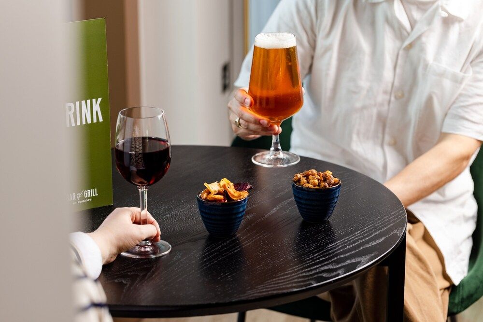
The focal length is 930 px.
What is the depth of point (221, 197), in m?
1.290
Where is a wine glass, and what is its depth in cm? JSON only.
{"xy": [144, 162], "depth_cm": 125.2}
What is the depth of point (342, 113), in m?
1.940
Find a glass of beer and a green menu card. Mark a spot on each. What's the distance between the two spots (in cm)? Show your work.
Glass of beer: at (275, 89), depth ~ 150.5 cm
Green menu card: at (90, 117), depth ~ 139.0 cm
Offset in the image plane ~ 28.5 cm
Depth offset = 150.5 - 139.0 = 11.5 cm
Distance = sqrt(offset in the image plane**2 + depth offset**2) = sqrt(28.5**2 + 11.5**2) = 30.7 cm
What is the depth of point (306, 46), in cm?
196.3
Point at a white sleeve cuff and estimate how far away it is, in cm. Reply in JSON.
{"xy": [88, 253], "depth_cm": 117.8}
